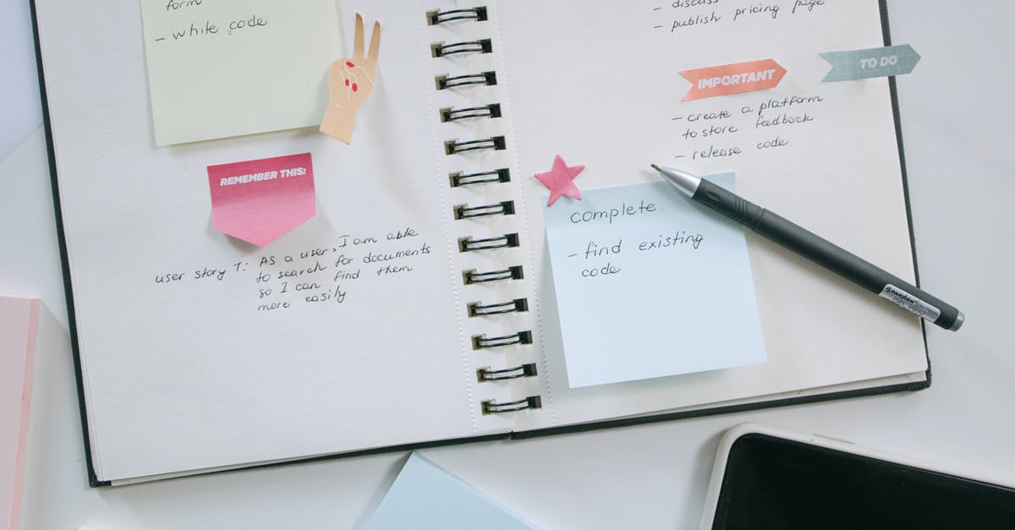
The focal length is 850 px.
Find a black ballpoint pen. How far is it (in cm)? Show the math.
Location: (816, 248)
Endpoints: (655, 166), (959, 322)
Span in the image = sqrt((959 - 655)^2 + (322 - 166)^2) = 342 px
Physical span: about 13.0 cm
Depth = focal length * physical span / span in the image = 850 * 13.0 / 342 = 32.3 cm
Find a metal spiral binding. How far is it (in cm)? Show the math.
Location: (484, 210)
Endpoints: (457, 9), (512, 412)
Span in the image = sqrt((512 - 457)^2 + (412 - 9)^2) = 407 px
Physical span: about 15.6 cm
Depth = focal length * physical span / span in the image = 850 * 15.6 / 407 = 32.6 cm
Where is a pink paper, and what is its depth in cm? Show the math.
Location: (732, 79)
Endpoints: (691, 84), (785, 71)
Span in the image = sqrt((785 - 691)^2 + (84 - 71)^2) = 95 px
Physical span: about 3.6 cm
Depth = focal length * physical span / span in the image = 850 * 3.6 / 95 = 32.2 cm
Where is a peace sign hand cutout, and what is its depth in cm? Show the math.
Location: (350, 84)
Endpoints: (333, 136), (374, 23)
Span in the image = sqrt((374 - 333)^2 + (136 - 23)^2) = 120 px
Physical span: about 4.5 cm
Depth = focal length * physical span / span in the image = 850 * 4.5 / 120 = 31.9 cm
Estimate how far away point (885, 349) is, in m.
0.331
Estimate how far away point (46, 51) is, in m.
0.327
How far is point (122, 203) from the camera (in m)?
0.327
